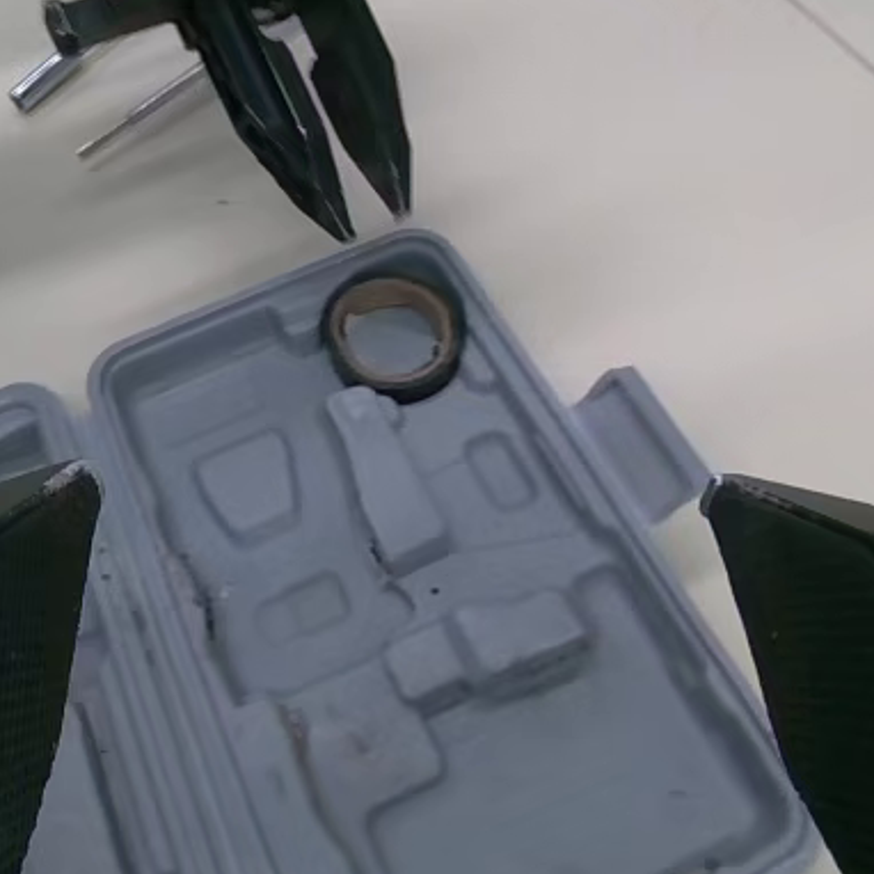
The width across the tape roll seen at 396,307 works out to 40 millimetres.
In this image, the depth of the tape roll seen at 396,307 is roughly 279 millimetres.
